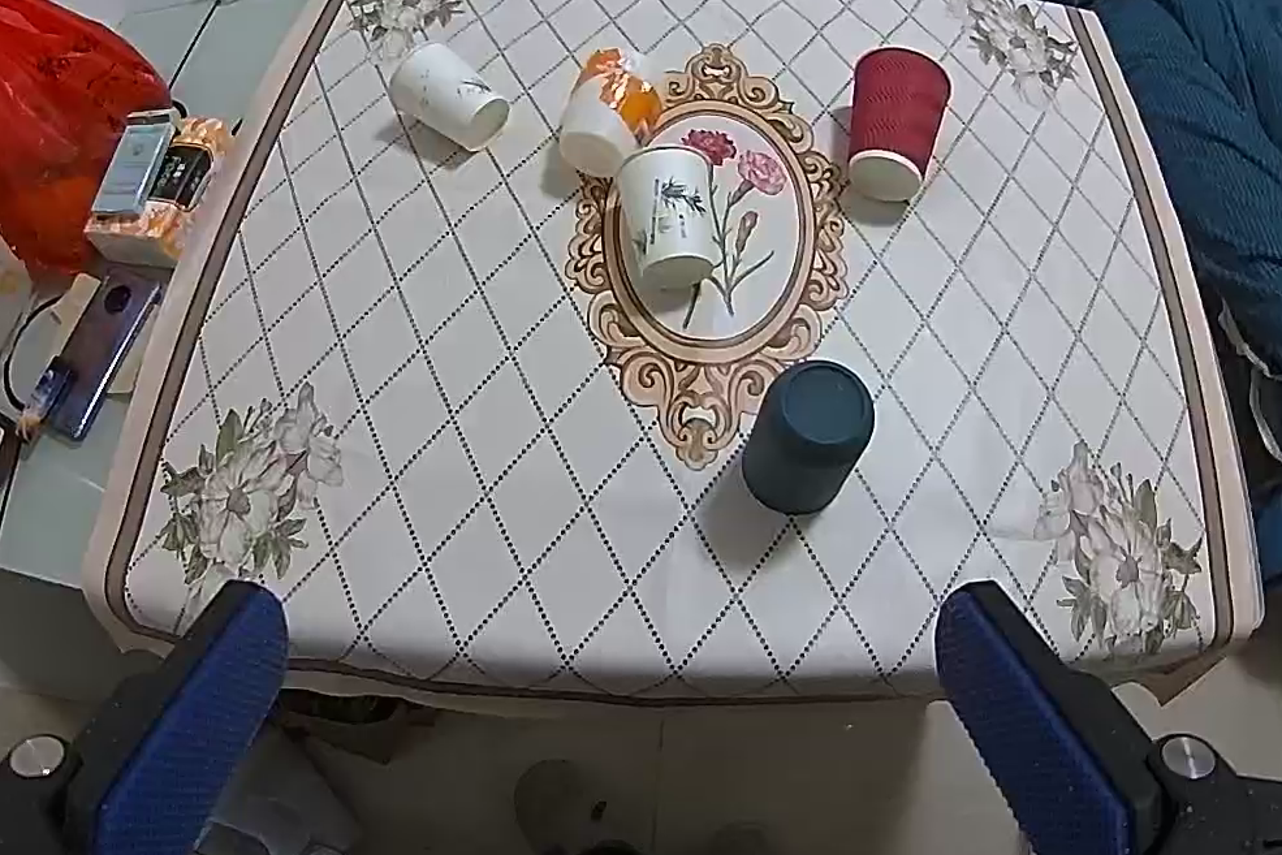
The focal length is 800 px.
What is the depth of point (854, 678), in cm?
46.1
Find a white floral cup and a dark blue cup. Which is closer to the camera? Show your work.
White floral cup: pixel (668, 217), depth ~ 55.4 cm
Dark blue cup: pixel (808, 436), depth ~ 42.4 cm
Compare the depths: 42.4 < 55.4
Closer: dark blue cup
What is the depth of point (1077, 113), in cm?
66.9
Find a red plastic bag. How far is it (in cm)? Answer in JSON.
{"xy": [16, 94], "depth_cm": 54.3}
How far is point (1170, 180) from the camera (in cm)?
118.3
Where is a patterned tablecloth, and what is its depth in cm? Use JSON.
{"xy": [470, 407], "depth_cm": 55.9}
